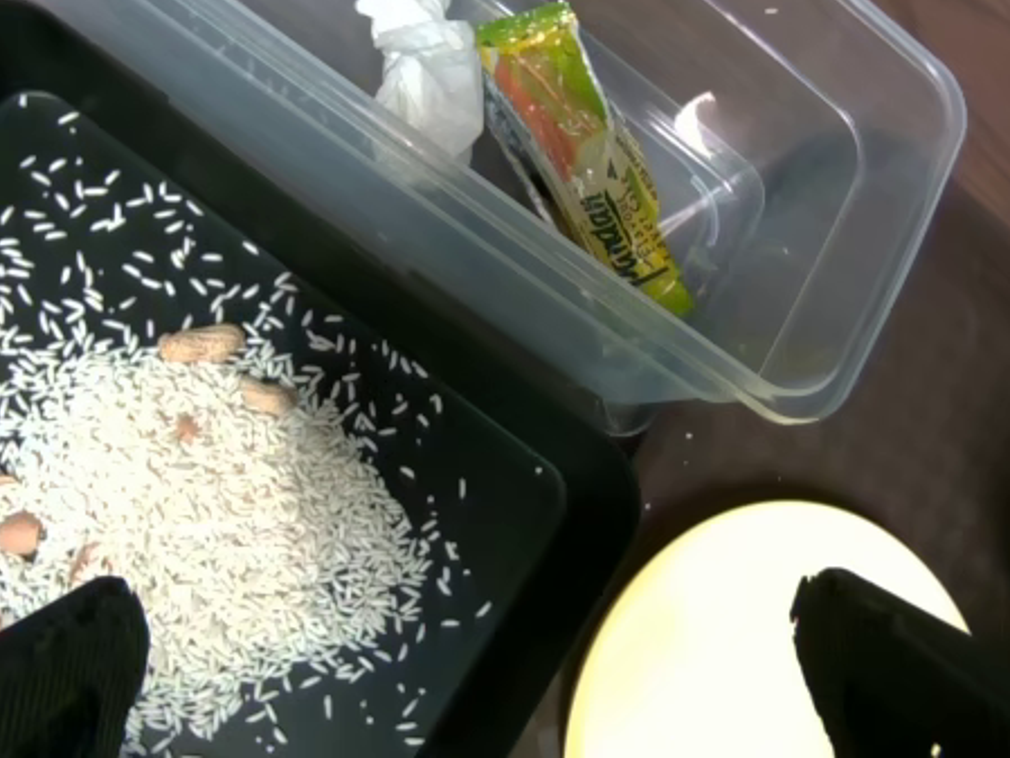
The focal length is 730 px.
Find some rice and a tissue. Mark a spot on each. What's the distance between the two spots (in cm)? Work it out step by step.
Rice: pixel (167, 489), depth ≈ 24.0 cm
Tissue: pixel (412, 61), depth ≈ 25.4 cm
Offset across the image ≈ 16.7 cm
Depth offset = 25.4 - 24.0 = 1.4 cm
Total distance = √(offset across the image² + depth offset²) = √(16.7² + 1.4²) = 16.8 cm
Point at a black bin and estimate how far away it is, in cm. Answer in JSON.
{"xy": [513, 601], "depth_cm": 26.6}
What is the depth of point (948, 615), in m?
0.31
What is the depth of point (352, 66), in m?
0.28
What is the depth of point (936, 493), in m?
0.33
